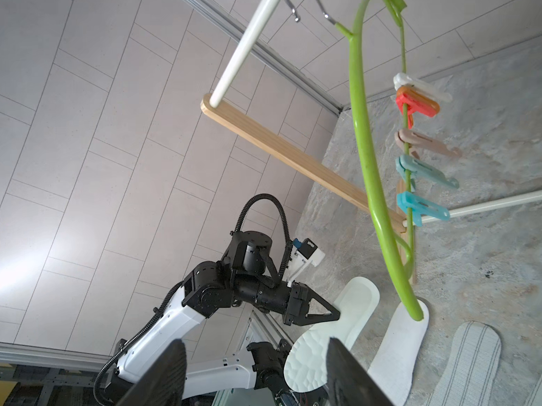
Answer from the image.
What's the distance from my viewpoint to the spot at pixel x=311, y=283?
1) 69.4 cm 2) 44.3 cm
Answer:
1) 69.4 cm
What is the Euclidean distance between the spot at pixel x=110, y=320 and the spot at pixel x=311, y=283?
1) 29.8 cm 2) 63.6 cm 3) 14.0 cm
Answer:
2) 63.6 cm
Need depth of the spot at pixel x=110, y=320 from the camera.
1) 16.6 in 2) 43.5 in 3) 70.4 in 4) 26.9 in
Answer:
4) 26.9 in
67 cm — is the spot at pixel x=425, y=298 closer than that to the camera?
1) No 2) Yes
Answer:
2) Yes
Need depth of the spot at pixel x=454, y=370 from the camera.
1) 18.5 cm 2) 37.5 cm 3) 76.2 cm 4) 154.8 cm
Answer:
2) 37.5 cm
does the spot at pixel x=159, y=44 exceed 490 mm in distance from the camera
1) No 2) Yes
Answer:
2) Yes
